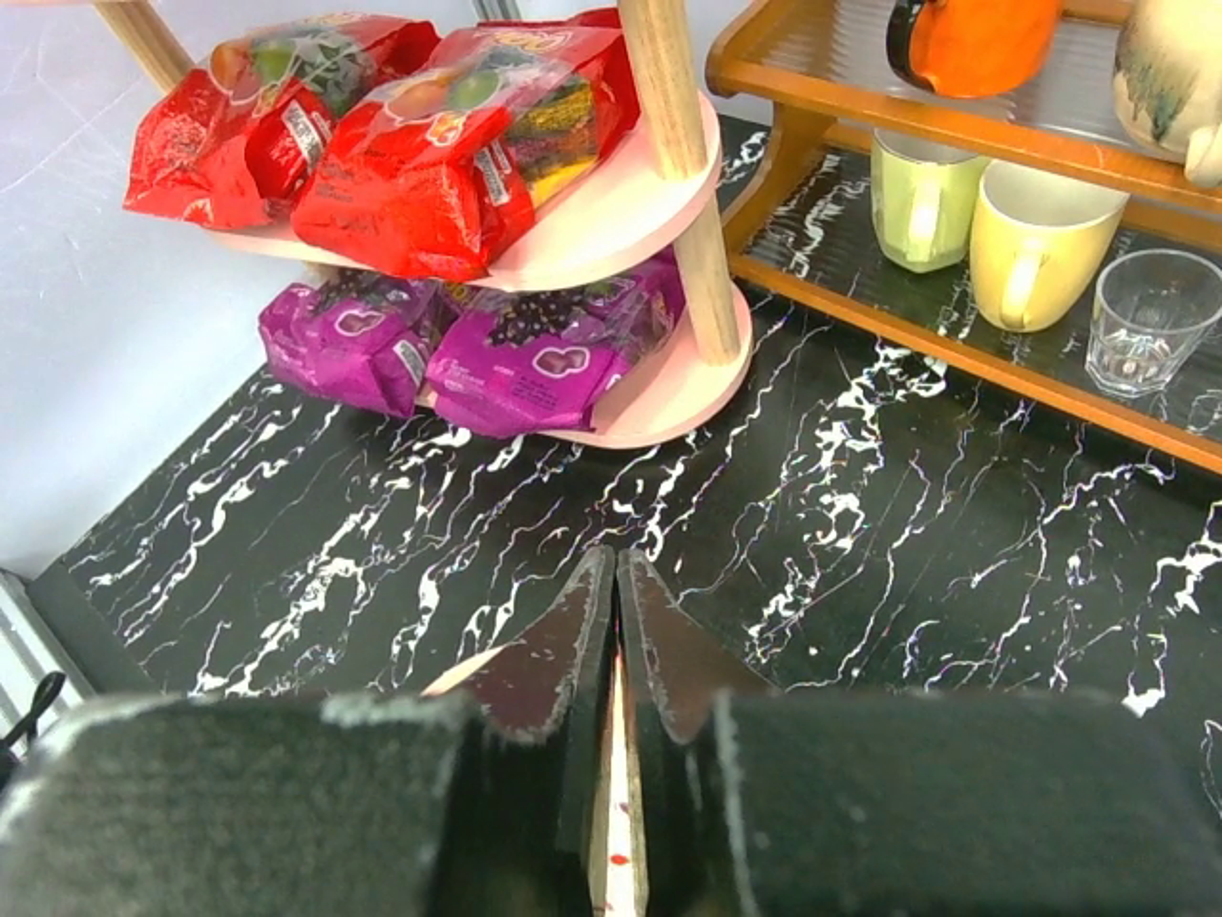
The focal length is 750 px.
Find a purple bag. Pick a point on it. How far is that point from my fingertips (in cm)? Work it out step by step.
Where the fingertips would meet: pixel (609, 564), depth ~ 14.9 cm
Purple bag: pixel (524, 363), depth ~ 50.8 cm
Ahead = object depth - fingertip depth = 50.8 - 14.9 = 35.9 cm
Right of the fingertips ~ -6.2 cm
Down from the fingertips ~ -8.9 cm
Distance = sqrt(ahead**2 + right**2 + down**2) = sqrt(35.9**2 + (-6.2)**2 + (-8.9)**2) = 37.5 cm
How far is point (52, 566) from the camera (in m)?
0.642
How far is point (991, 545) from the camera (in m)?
0.456
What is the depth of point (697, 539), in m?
0.506
